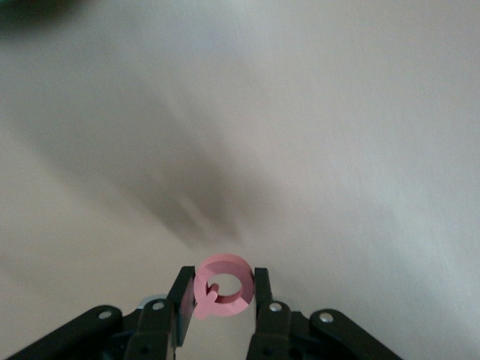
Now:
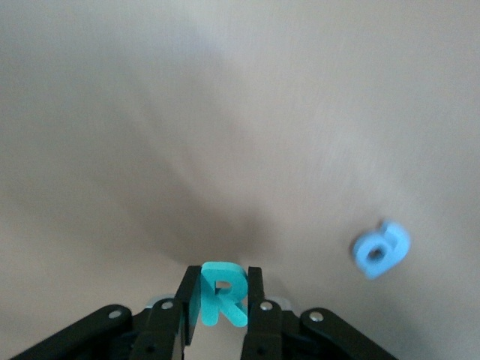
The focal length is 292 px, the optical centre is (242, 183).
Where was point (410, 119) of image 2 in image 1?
[456, 327]
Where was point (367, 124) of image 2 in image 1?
[419, 327]
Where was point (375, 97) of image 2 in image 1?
[427, 308]
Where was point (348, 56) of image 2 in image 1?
[407, 279]
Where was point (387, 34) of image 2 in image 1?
[442, 266]
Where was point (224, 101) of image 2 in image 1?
[303, 302]
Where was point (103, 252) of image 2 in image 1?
out of view
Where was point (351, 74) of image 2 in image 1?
[409, 292]
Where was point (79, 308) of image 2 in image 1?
out of view
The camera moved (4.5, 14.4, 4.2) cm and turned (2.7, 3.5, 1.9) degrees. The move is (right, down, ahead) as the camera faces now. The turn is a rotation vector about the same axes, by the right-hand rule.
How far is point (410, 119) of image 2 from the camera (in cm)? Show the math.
Match in image 1: (456, 327)
Lens distortion: small
With the camera's turn undone = (456, 327) rotated by (-2.7, -3.5, -1.9) degrees = (439, 331)
Parallax in y = 331 - 119 = 212 px
Pixels from centre = 331 - 183 = 148 px
Depth = (focal length × move down - pixels from centre × move ahead) / parallax = (292 × 14.4 - 148 × 4.2) / 212 = (4204.8 - 621.6) / 212 = 3583.2 / 212 = 16.9 cm
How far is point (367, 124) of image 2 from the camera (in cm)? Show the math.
Match in image 1: (419, 327)
Lens distortion: small
With the camera's turn undone = (419, 327) rotated by (-2.7, -3.5, -1.9) degrees = (404, 333)
Parallax in y = 333 - 124 = 209 px
Pixels from centre = 333 - 183 = 150 px
Depth = (focal length × move down - pixels from centre × move ahead) / parallax = (292 × 14.4 - 150 × 4.2) / 209 = (4204.8 - 630) / 209 = 3574.8 / 209 = 17.1 cm
